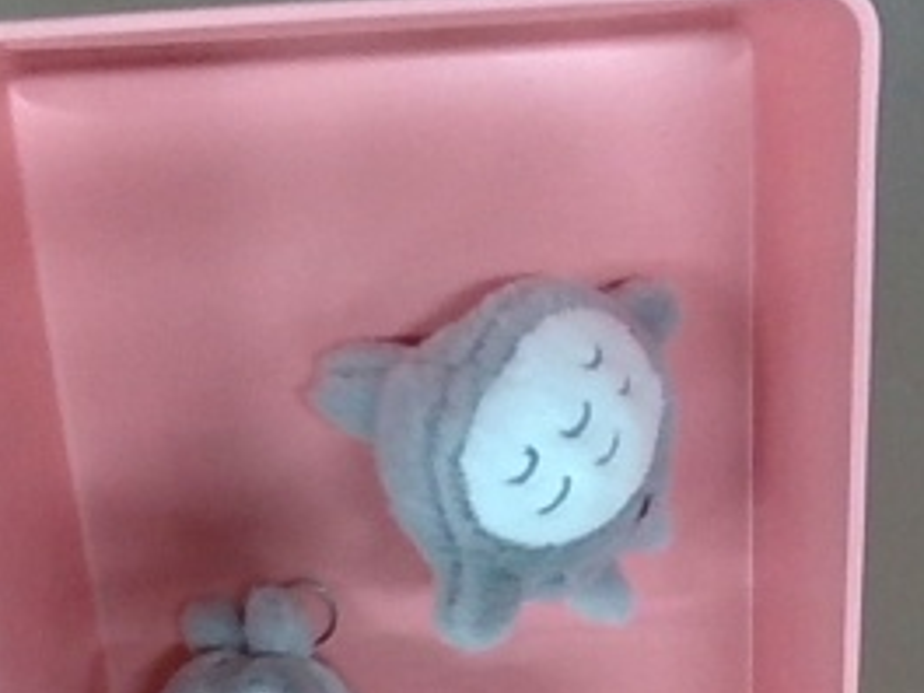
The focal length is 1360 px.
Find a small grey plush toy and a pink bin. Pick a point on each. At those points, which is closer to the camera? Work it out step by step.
Small grey plush toy: at (519, 428), depth ≈ 35.6 cm
Pink bin: at (113, 225), depth ≈ 40.9 cm
Depths: 35.6 < 40.9
Answer: small grey plush toy
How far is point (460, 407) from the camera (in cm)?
35.7
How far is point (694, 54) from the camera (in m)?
0.39
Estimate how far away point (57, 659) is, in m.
0.42
